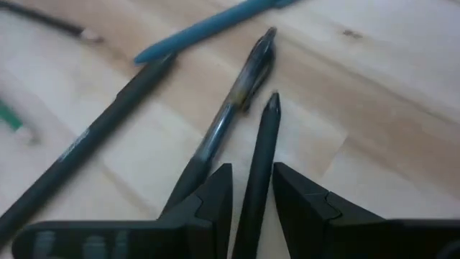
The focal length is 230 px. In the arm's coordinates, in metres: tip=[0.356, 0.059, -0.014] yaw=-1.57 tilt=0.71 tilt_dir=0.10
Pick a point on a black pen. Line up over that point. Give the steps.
Black pen: pixel (262, 140)
Where the gripper would land: (253, 169)
Offset right in the picture ~ 0.005 m
Offset up in the picture ~ 0.014 m
Picture right, in the arm's axes = (cos(yaw), sin(yaw)) = (cos(-1.57), sin(-1.57)) = (0.001, -1.000)
Picture up, in the arm's axes = (-sin(yaw), cos(yaw)) = (1.000, 0.001)
Move = offset right * picture right + offset up * picture up = 0.005 * (0.001, -1.000) + 0.014 * (1.000, 0.001) = (0.014, -0.005) m
Target = tip + move = (0.356, 0.059) + (0.014, -0.005) = (0.370, 0.054) m
Length of the move = sqrt(0.014**2 + (-0.005)**2) = 0.015 m
Already lined up (within 0.02 m)? 0.015 < 0.02, so yes
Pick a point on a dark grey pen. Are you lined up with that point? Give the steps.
Dark grey pen: pixel (100, 137)
Where the gripper would land: (253, 169)
Offset right in the picture ~ -0.080 m
Offset up in the picture ~ 0.017 m
Picture right, in the arm's axes = (cos(yaw), sin(yaw)) = (cos(-1.57), sin(-1.57)) = (0.001, -1.000)
Picture up, in the arm's axes = (-sin(yaw), cos(yaw)) = (1.000, 0.001)
Move = offset right * picture right + offset up * picture up = -0.080 * (0.001, -1.000) + 0.017 * (1.000, 0.001) = (0.017, 0.080) m
Target = tip + move = (0.356, 0.059) + (0.017, 0.080) = (0.373, 0.139) m
Length of the move = sqrt(0.017**2 + 0.080**2) = 0.082 m
Lined up (within 0.02 m)? 0.082 >= 0.02, so no
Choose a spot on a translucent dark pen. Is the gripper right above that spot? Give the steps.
Translucent dark pen: pixel (231, 108)
Where the gripper would land: (253, 169)
Offset right in the picture ~ -0.010 m
Offset up in the picture ~ 0.032 m
Picture right, in the arm's axes = (cos(yaw), sin(yaw)) = (cos(-1.57), sin(-1.57)) = (0.001, -1.000)
Picture up, in the arm's axes = (-sin(yaw), cos(yaw)) = (1.000, 0.001)
Move = offset right * picture right + offset up * picture up = -0.010 * (0.001, -1.000) + 0.032 * (1.000, 0.001) = (0.032, 0.010) m
Target = tip + move = (0.356, 0.059) + (0.032, 0.010) = (0.388, 0.069) m
Length of the move = sqrt(0.032**2 + 0.010**2) = 0.034 m
Lined up (within 0.02 m)? 0.034 >= 0.02, so no
